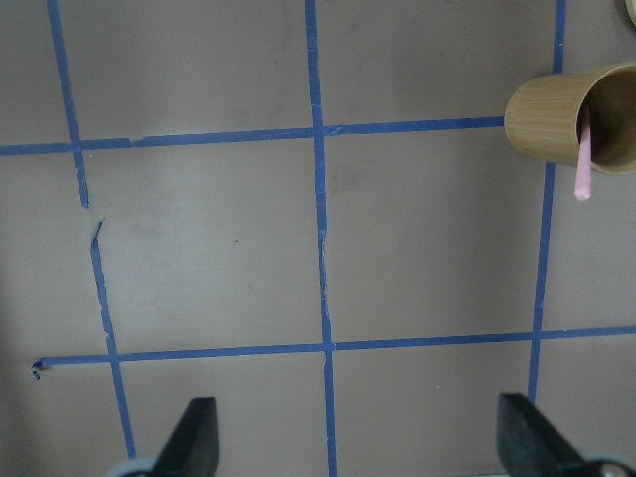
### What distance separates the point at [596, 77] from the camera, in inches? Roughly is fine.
The point at [596, 77] sits about 13 inches away.

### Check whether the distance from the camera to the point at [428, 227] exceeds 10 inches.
Yes

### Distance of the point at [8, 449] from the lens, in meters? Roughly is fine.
0.56 meters, roughly.

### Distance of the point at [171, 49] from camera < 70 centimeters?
Yes

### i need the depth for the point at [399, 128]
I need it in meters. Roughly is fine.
It's 0.46 meters away.

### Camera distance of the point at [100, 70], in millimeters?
The camera is 446 millimeters from the point at [100, 70].

